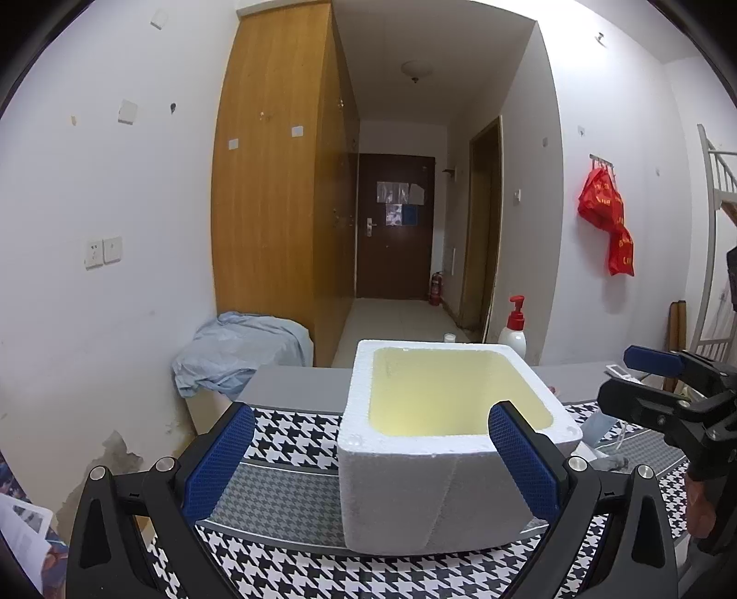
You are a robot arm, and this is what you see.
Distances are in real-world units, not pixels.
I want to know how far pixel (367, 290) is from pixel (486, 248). The 3D distance between pixel (367, 290) and pixel (486, 248) comes to 1.85 metres.
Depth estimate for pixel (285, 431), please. The distance from the camera to pixel (285, 431) is 0.39 metres.
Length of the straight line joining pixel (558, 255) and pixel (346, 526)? The 3D distance between pixel (558, 255) and pixel (346, 526) comes to 1.53 metres.
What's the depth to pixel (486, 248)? The estimated depth of pixel (486, 248) from the camera is 2.65 metres.
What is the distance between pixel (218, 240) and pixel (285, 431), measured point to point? Pixel (218, 240) and pixel (285, 431) sit about 1.33 metres from each other.
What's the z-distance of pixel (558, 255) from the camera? Seen from the camera, pixel (558, 255) lies at a depth of 1.22 metres.
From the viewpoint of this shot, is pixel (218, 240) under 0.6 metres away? No
